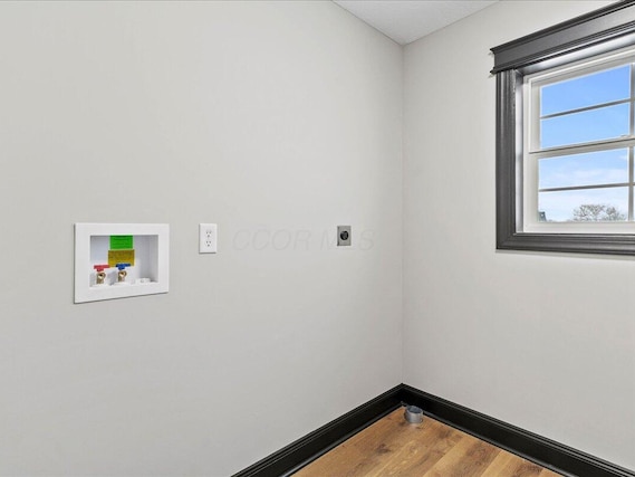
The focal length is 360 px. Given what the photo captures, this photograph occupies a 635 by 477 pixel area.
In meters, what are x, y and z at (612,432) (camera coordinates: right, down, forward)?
(1.35, 0.89, 1.71)

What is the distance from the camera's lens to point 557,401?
1855mm

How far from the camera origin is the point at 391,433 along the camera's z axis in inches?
83.3

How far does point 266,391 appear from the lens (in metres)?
1.68

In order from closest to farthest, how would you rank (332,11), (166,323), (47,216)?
(47,216) → (166,323) → (332,11)

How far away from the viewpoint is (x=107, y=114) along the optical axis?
1183mm

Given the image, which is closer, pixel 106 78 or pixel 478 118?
pixel 106 78

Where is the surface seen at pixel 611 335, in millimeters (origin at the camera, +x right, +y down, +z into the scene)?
(1343, 445, 1705)

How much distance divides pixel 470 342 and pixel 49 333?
6.82 ft

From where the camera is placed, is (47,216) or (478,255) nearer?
(47,216)

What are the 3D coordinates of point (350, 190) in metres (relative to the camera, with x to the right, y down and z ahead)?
(0.19, -0.28, 2.11)

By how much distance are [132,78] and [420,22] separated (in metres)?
1.76

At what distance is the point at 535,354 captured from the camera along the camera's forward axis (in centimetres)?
192

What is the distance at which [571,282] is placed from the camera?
1.81 m

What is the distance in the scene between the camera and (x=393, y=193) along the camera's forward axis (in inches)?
95.1

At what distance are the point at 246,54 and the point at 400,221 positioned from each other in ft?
4.72

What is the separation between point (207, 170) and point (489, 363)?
1.85m

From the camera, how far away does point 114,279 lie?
1.24 metres

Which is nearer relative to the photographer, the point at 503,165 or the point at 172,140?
the point at 172,140

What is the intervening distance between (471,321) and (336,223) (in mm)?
996

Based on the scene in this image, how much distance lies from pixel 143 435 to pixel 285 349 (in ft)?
2.27

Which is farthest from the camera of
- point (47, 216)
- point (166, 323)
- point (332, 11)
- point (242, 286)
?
point (332, 11)

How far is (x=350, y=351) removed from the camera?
2.12 meters
